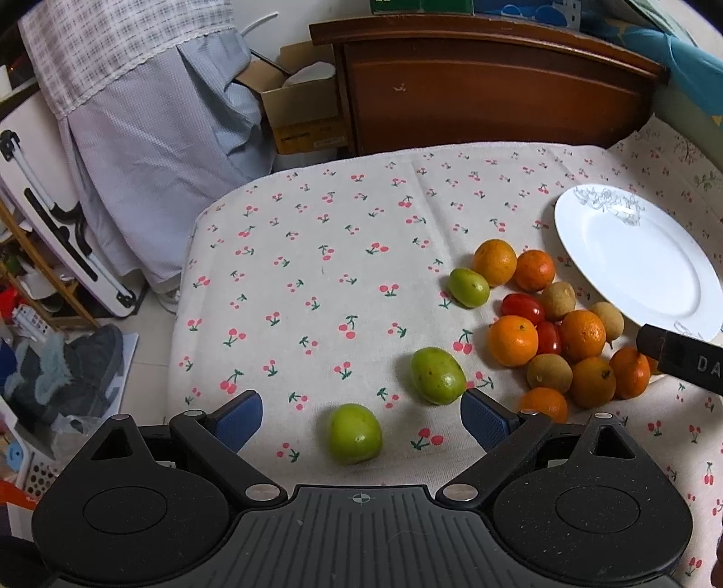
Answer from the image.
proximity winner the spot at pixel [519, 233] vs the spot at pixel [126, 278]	The spot at pixel [519, 233].
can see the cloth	Yes.
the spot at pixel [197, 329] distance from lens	24.3 centimeters.
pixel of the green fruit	[355, 434]
